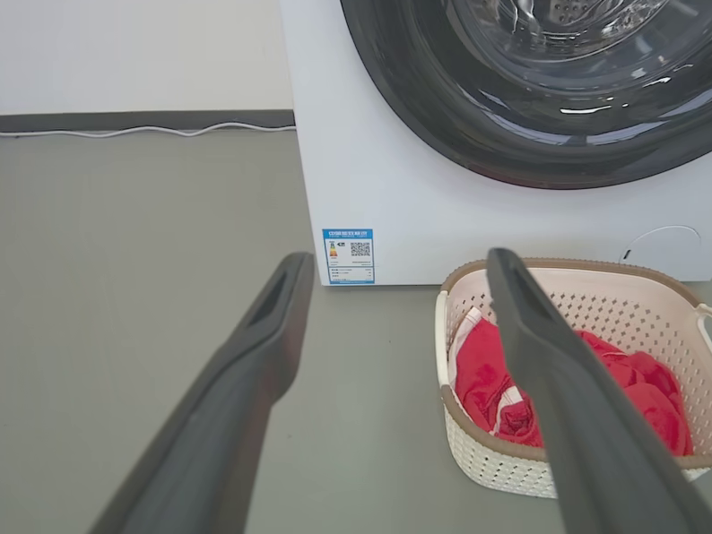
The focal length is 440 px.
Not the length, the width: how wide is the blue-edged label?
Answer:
6.2 cm.
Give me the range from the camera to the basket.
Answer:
52.8 cm.
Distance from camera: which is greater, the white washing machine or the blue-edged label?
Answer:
The blue-edged label.
